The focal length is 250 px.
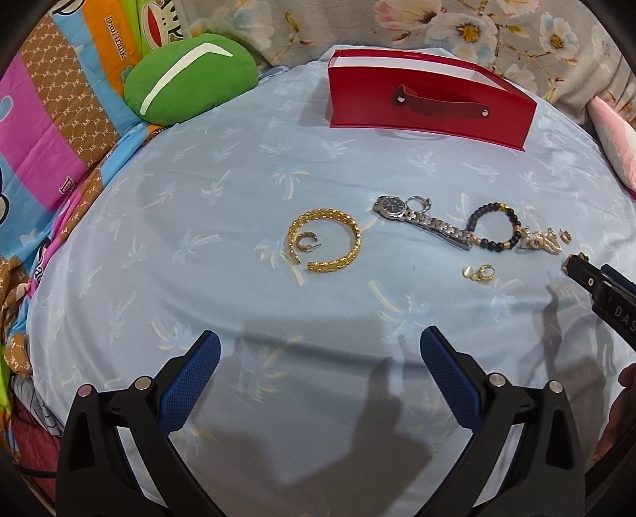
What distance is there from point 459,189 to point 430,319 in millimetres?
150

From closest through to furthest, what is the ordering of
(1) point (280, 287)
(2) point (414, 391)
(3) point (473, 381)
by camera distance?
1. (3) point (473, 381)
2. (2) point (414, 391)
3. (1) point (280, 287)

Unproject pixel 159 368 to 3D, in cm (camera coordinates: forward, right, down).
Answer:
(14.3, -12.0, 8.3)

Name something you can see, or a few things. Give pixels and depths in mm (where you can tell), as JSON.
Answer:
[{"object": "silver watch", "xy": [421, 219], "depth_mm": 192}, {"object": "gold bangle", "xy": [324, 245]}]

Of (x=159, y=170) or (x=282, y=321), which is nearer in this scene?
(x=282, y=321)

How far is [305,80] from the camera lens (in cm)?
45.6

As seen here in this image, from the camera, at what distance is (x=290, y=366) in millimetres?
141

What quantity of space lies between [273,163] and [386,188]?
0.444 ft

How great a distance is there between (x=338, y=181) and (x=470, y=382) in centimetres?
21.2

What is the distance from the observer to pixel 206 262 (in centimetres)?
19.5

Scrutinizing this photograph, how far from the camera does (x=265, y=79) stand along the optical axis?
0.553 m

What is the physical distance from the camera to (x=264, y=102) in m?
0.419

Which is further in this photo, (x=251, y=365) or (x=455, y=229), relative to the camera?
(x=455, y=229)

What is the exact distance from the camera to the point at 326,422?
119mm

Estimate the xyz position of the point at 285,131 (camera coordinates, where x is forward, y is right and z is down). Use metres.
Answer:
(0.320, -0.047, -0.183)

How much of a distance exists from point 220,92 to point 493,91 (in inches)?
22.25

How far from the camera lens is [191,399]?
74 mm

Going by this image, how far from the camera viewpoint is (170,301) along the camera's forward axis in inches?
6.92
